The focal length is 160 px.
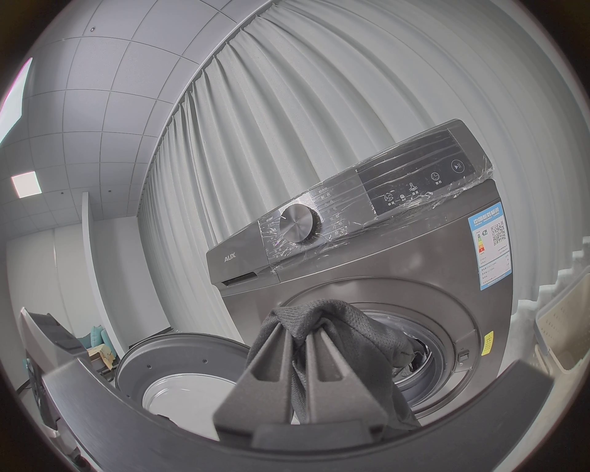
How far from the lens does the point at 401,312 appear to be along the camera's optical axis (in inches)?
8.26

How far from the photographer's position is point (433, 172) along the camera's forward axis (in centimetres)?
15.6

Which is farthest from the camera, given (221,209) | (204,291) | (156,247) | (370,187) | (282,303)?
(156,247)

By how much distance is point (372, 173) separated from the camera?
198 mm

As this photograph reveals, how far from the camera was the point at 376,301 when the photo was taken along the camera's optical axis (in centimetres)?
22.6

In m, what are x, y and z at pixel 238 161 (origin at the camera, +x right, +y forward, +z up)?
(-0.397, 1.004, 0.508)

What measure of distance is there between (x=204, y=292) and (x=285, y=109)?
66.82 inches

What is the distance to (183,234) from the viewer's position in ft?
4.905

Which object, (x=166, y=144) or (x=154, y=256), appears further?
(x=154, y=256)

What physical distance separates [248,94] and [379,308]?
1.376 meters

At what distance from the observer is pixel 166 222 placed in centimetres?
177.8

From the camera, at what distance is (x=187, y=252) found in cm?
149.4

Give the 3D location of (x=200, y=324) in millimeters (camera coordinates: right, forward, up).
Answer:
(-1203, 1666, -1126)

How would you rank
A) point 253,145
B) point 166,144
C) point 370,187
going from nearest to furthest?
point 370,187, point 253,145, point 166,144

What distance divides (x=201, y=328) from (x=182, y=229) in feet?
4.221

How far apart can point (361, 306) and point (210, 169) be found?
1.296m

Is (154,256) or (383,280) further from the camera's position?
(154,256)

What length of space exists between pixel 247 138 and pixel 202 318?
1.912 m

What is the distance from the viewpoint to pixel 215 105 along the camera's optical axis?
3.460ft

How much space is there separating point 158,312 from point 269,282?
13.559ft

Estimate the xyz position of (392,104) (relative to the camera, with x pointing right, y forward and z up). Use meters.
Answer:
(0.432, 0.521, 0.585)

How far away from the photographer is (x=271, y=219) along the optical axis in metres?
0.283

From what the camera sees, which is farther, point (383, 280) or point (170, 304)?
point (170, 304)
